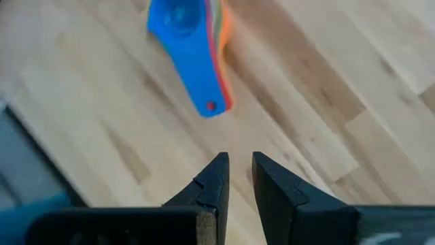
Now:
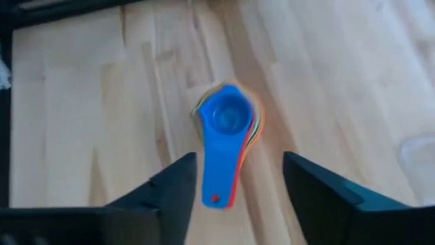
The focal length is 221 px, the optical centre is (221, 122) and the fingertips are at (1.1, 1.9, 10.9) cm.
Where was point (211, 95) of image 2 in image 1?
[151, 3]
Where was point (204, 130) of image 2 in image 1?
[161, 40]
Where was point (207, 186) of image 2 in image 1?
[197, 98]
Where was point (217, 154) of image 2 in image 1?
[187, 58]
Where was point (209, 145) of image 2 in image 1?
[174, 53]
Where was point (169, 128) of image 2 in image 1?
[147, 64]
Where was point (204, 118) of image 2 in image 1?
[156, 30]
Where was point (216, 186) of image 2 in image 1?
[205, 94]
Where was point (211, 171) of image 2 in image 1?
[192, 82]
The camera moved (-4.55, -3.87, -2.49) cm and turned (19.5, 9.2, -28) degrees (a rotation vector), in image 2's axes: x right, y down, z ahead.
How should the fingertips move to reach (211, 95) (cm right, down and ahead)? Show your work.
In image 1: (151, 3)
Lens distortion: small
Without the rotation = (151, 3) rotated by (-19.5, -9.2, 28) degrees = (166, 58)
Parallax in x = 166 - 211 = -45 px
Pixels from centre = 166 - 221 = -55 px
Depth = (focal length × move right - pixels from centre × move ahead) / parallax = (221 × (-4.55) - (-55) × (-2.49)) / (-45) = (-1005.55 - 136.95) / (-45) = -1142.5 / (-45) = 25.4 cm
Right of the camera = (x - centre x) × depth / focal length = (211 - 221) × 25.4 / 221 = -1.1 cm
Down from the camera = (y - centre y) × depth / focal length = (95 - 122) × 25.4 / 221 = -3.1 cm
Offset = (right, down, depth) - fingertips = (-1.1, -3.1, 25.4) - (1.1, 1.9, 10.9) = (-2.2, -5.0, 14.5) cm
If I closed now, would that point be between the fingertips? no
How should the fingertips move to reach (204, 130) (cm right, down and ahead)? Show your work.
In image 1: (161, 40)
Lens distortion: small
Without the rotation = (161, 40) rotated by (-19.5, -9.2, 28) degrees = (156, 89)
Parallax in x = 156 - 204 = -48 px
Pixels from centre = 156 - 221 = -65 px
Depth = (focal length × move right - pixels from centre × move ahead) / parallax = (221 × (-4.55) - (-65) × (-2.49)) / (-48) = (-1005.55 - 161.85) / (-48) = -1167.4 / (-48) = 24.3 cm
Right of the camera = (x - centre x) × depth / focal length = (204 - 221) × 24.3 / 221 = -1.9 cm
Down from the camera = (y - centre y) × depth / focal length = (130 - 122) × 24.3 / 221 = 0.9 cm
Offset = (right, down, depth) - fingertips = (-1.9, 0.9, 24.3) - (1.1, 1.9, 10.9) = (-3.0, -1.0, 13.4) cm
If I closed now, would that point be between the fingertips? no
